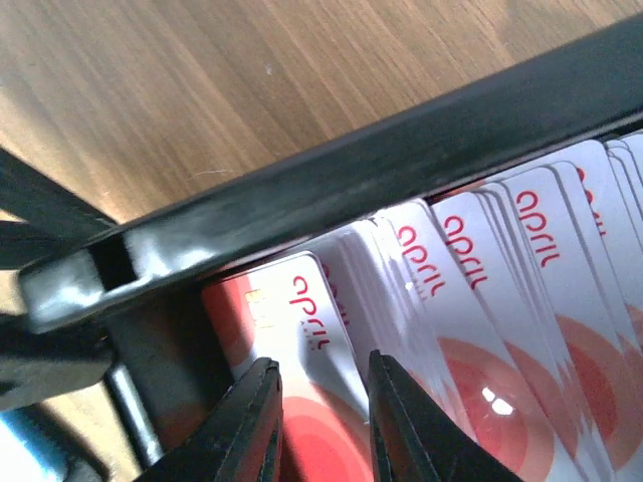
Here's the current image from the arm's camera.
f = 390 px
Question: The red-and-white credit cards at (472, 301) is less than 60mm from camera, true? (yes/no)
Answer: No.

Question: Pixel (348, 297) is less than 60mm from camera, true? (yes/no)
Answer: No.

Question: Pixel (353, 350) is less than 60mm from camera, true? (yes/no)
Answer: No.

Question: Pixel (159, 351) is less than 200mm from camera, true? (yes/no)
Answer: Yes.

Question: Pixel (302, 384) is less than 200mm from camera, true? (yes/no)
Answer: Yes.

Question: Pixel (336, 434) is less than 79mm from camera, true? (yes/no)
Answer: No.

